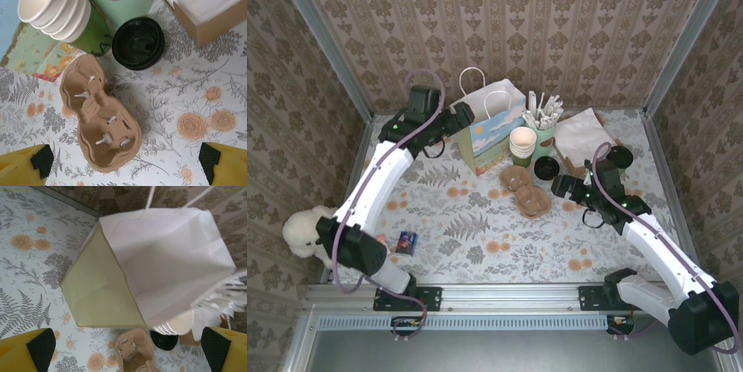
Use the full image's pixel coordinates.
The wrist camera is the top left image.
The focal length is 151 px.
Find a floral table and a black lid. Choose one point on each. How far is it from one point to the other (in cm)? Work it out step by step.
Floral table: pixel (185, 97), depth ≈ 23.2 cm
Black lid: pixel (138, 42), depth ≈ 26.8 cm
Offset in the image plane ≈ 11.8 cm
Depth offset = 26.8 - 23.2 = 3.6 cm
Total distance = √(offset in the image plane² + depth offset²) = √(11.8² + 3.6²) = 12.3 cm
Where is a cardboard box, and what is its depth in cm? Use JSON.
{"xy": [208, 29], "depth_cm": 20.5}
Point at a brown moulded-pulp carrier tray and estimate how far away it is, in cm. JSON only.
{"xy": [101, 124], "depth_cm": 28.4}
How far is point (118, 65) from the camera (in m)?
0.30
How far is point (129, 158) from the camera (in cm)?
21.0
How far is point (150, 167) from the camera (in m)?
0.24
